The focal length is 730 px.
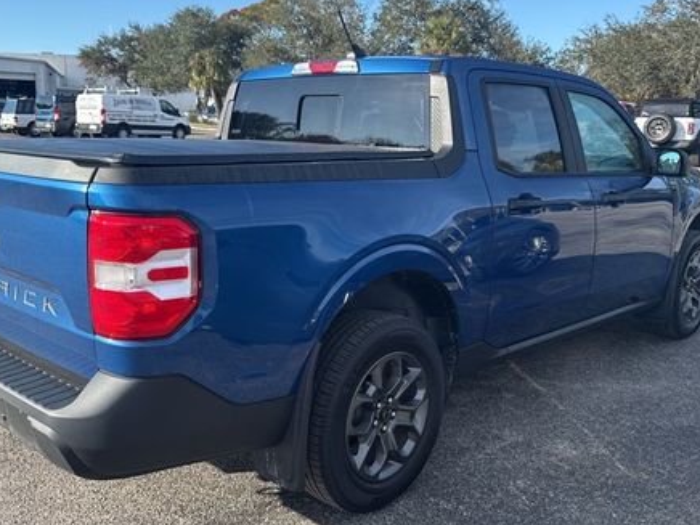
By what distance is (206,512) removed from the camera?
2.90 metres

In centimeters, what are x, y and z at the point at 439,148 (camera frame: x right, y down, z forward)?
(39, -50, 326)

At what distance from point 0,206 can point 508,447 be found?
8.18ft

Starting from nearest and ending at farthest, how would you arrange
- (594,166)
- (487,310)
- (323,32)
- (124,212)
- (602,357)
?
1. (124,212)
2. (487,310)
3. (594,166)
4. (602,357)
5. (323,32)

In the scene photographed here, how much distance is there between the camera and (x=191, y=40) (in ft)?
173

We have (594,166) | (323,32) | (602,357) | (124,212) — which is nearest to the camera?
(124,212)

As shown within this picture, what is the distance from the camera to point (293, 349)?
8.28ft

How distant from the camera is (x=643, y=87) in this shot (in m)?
35.8

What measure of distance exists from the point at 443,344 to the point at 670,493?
113cm

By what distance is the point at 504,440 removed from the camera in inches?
143

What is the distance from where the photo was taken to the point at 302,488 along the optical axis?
108 inches

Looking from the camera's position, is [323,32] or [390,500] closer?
[390,500]

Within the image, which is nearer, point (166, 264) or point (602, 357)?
point (166, 264)

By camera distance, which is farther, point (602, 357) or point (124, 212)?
point (602, 357)

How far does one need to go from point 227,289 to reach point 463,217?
1.28 m

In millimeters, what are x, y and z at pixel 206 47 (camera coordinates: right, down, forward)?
(-10505, -15715, 53060)

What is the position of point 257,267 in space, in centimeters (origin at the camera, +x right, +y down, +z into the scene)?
(-30, 2, 235)

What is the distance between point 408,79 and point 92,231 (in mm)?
1842

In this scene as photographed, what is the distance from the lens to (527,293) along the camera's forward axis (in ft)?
11.9

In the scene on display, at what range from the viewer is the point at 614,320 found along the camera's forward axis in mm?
4568

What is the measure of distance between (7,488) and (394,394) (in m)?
1.66

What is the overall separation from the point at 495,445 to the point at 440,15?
116ft

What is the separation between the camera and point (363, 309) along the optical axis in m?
2.94
